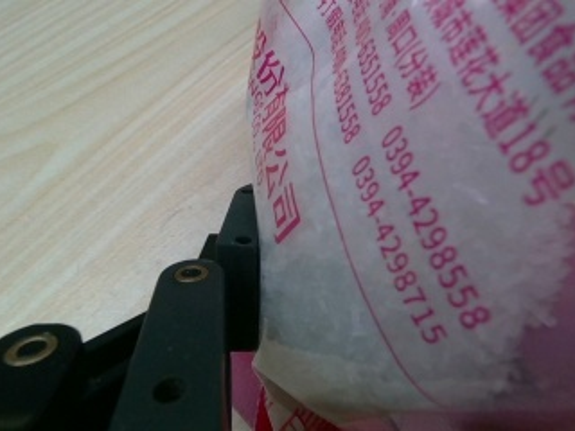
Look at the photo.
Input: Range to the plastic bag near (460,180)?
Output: The depth is 49mm.
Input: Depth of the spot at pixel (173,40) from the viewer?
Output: I'd say 178mm.
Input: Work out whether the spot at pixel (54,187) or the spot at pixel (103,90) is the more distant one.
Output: The spot at pixel (103,90) is deeper.
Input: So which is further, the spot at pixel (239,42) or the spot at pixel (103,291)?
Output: The spot at pixel (239,42) is further away.
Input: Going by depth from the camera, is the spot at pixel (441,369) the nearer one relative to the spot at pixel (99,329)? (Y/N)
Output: Y
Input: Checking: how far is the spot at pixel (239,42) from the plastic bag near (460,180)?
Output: Best guess: 152mm.
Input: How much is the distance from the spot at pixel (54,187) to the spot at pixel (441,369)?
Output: That's roughly 139mm.
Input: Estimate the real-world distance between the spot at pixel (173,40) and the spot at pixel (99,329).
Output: 129mm
